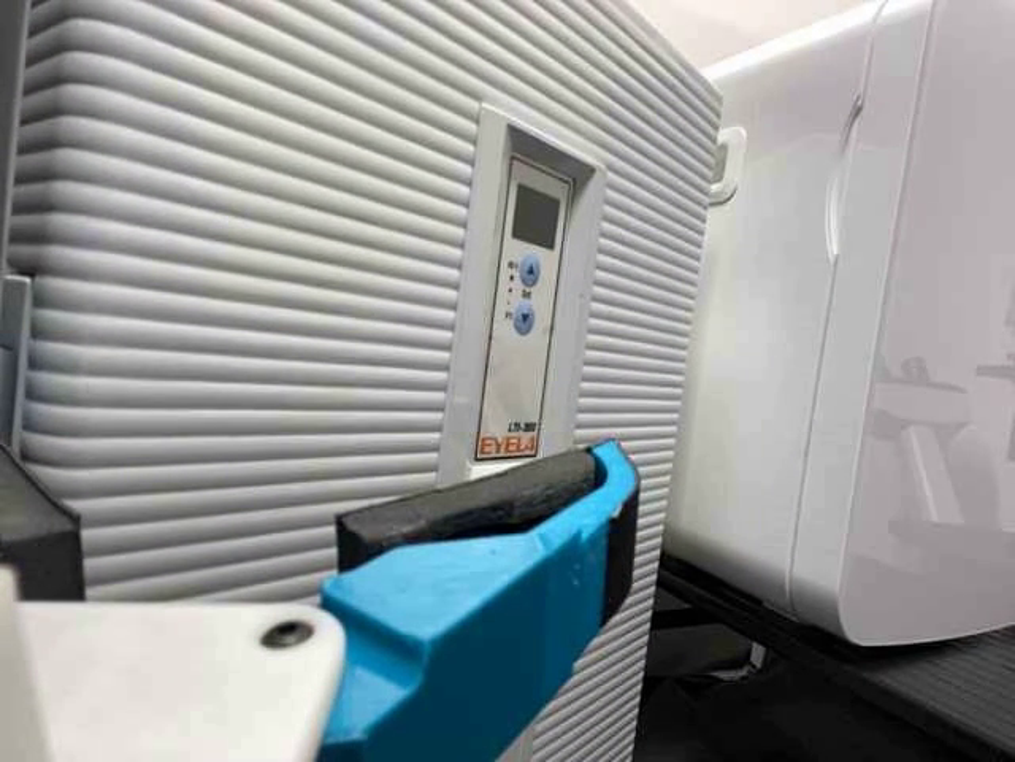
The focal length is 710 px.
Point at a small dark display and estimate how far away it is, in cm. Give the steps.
Position in the image: (536, 210)
Endpoints: (531, 243), (538, 192)
Size in pixels = sqrt((538 - 531)^2 + (243 - 192)^2) = 51 px
Physical size ≈ 2.0 cm
Distance from the camera = focal length * physical size / size in pixels = 710 * 2.0 / 51 = 27.8 cm
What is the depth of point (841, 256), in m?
0.363
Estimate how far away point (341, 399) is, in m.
0.223
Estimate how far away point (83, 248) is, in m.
0.168
